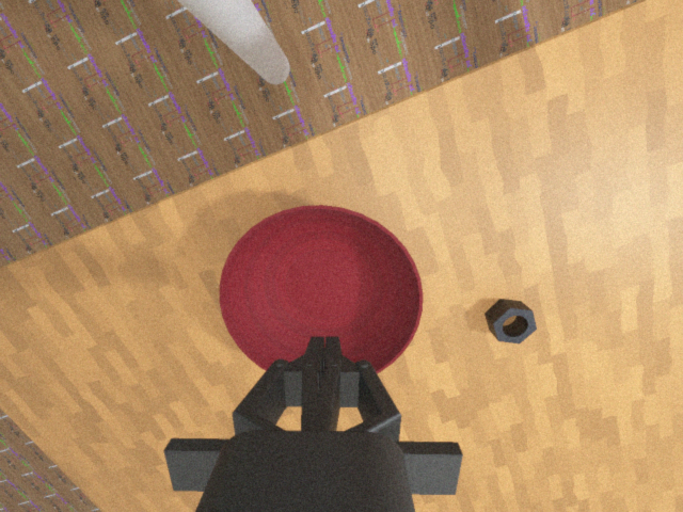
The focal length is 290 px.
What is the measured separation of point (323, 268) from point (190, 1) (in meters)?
0.426

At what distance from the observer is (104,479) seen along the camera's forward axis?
1.326 feet

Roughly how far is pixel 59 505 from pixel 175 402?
82.95 inches

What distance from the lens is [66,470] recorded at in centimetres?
40.0

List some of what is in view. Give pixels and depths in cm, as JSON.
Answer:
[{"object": "bowl", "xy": [320, 287], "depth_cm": 29.7}, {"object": "nut", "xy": [514, 328], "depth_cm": 30.3}]

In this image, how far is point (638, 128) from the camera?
0.247 m

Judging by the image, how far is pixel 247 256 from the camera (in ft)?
0.852

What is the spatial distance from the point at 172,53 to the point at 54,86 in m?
0.390

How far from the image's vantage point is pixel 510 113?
0.245 metres

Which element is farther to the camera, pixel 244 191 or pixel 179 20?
pixel 179 20

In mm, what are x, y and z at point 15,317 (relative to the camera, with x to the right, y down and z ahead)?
(-357, 67, 320)

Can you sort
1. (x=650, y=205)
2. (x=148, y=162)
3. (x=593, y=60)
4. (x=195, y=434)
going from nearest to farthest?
(x=593, y=60)
(x=650, y=205)
(x=195, y=434)
(x=148, y=162)

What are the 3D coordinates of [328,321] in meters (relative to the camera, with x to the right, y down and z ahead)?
(-0.014, 0.070, 0.309)

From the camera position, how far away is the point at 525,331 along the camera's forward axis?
0.290 metres

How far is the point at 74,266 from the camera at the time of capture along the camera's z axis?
29.8cm

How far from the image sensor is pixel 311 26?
0.833m

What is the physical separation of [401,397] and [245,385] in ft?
0.608

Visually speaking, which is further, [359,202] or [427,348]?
[427,348]
